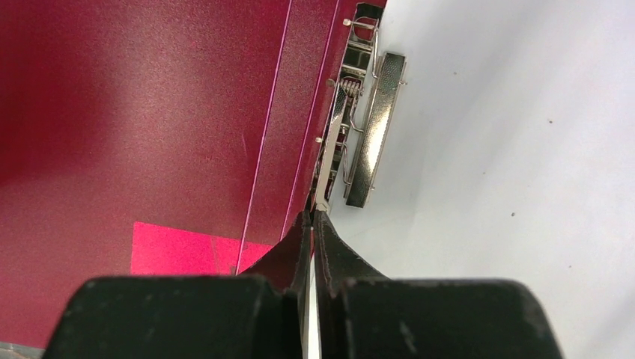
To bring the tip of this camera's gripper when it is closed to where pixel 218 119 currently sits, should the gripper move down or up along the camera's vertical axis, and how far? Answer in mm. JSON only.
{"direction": "up", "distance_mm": 44}

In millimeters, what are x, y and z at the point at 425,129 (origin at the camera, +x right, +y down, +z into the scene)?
(49, -23, 145)

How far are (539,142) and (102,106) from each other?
0.642ft

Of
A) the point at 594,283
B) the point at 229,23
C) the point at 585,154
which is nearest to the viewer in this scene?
the point at 229,23

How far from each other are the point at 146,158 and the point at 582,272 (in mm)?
230

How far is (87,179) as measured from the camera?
0.488 ft

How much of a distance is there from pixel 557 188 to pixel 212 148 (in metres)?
0.166

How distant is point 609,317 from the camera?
183mm

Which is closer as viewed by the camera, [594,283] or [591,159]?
[591,159]

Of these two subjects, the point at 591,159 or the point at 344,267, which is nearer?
the point at 344,267

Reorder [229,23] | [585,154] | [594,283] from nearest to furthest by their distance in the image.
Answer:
[229,23], [585,154], [594,283]

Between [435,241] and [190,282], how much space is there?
151 millimetres

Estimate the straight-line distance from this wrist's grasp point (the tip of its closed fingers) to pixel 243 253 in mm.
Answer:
42

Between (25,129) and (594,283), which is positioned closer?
(25,129)

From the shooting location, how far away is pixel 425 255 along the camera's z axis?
0.167 metres

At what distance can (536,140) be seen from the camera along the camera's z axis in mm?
148

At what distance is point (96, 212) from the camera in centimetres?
15.4

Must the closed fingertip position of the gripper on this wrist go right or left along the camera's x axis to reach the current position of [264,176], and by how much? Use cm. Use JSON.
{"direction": "left", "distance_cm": 2.3}

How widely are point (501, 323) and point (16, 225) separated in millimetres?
206

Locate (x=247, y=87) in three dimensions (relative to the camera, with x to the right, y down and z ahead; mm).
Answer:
(-29, -40, 137)

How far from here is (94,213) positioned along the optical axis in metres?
0.154

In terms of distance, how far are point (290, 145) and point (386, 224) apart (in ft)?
0.201

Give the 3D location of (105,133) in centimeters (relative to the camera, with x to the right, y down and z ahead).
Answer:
(-9.3, -2.1, 14.2)

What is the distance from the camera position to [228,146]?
0.145 meters

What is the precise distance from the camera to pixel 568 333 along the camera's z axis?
18.6 cm

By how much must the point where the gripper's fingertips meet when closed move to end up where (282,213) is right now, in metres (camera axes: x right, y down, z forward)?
(-0.015, -0.001, 0.007)

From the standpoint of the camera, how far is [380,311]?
0.032 metres
